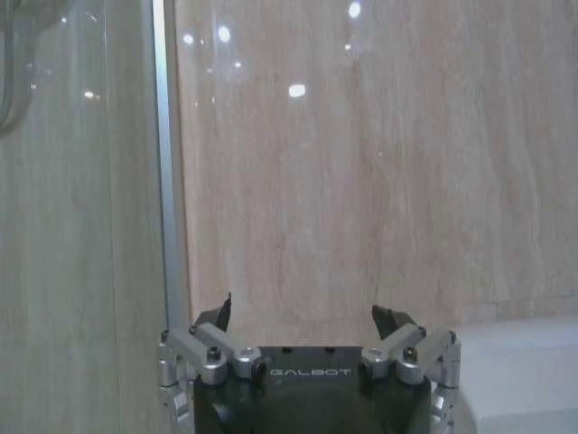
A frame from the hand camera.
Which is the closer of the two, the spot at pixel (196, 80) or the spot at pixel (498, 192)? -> spot at pixel (498, 192)
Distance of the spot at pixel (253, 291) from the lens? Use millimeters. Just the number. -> 517
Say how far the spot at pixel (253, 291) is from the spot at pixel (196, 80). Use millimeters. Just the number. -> 331
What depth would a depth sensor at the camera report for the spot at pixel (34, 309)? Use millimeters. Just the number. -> 551
